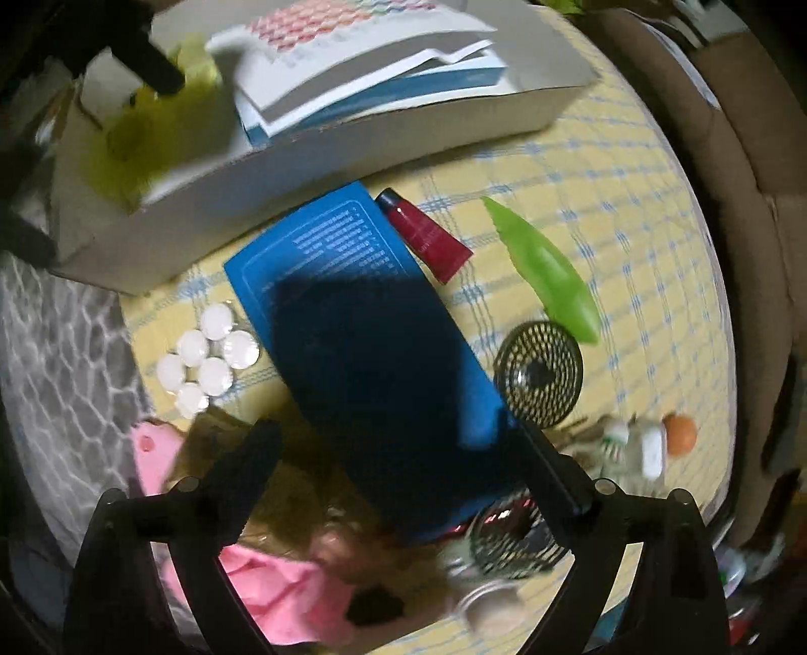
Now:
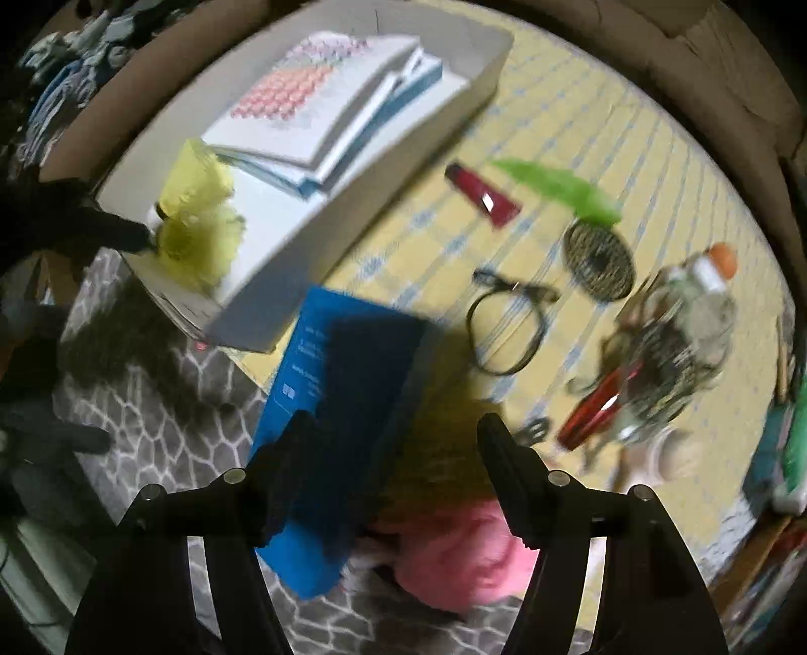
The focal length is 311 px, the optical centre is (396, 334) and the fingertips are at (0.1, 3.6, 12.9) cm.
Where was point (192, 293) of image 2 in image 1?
[107, 204]
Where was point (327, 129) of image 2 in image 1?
[309, 76]
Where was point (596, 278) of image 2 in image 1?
[525, 392]
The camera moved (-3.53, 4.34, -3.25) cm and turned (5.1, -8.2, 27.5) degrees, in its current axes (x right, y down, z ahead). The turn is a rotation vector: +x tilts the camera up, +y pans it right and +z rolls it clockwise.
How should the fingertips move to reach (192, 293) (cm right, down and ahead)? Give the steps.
Same point in image 1: (107, 204)
Lens distortion: too large to triangulate
Depth by eye ≈ 16.5 cm
Right of the camera ≈ -12.9 cm
Down from the camera ≈ -2.6 cm
Offset = (right, down, depth) − fingertips = (-12.9, -2.6, 16.5) − (0.1, 3.6, 12.9) = (-13.0, -6.2, 3.6) cm
Between the fingers? no
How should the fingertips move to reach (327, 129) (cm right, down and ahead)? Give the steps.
Same point in image 1: (309, 76)
Lens distortion: too large to triangulate
Depth by eye ≈ 15.9 cm
Right of the camera ≈ -4.3 cm
Down from the camera ≈ -12.8 cm
Offset = (right, down, depth) − fingertips = (-4.3, -12.8, 15.9) − (0.1, 3.6, 12.9) = (-4.4, -16.4, 3.0) cm
Between the fingers? no
